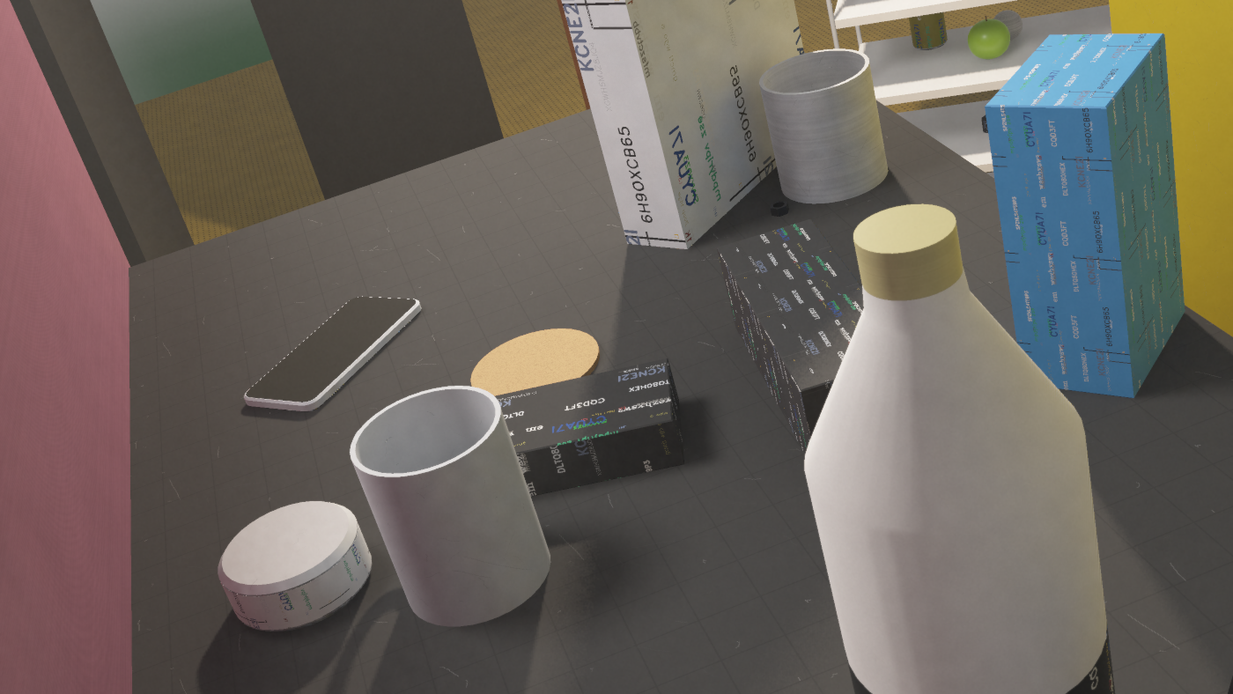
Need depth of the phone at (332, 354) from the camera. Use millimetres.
About 1156 millimeters

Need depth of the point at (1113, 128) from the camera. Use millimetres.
About 803 millimeters

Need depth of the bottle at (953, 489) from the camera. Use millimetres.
About 453 millimeters

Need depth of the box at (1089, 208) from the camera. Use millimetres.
About 828 millimeters

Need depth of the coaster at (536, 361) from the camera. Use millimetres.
About 1079 millimeters

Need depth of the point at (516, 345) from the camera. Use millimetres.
About 1106 millimeters

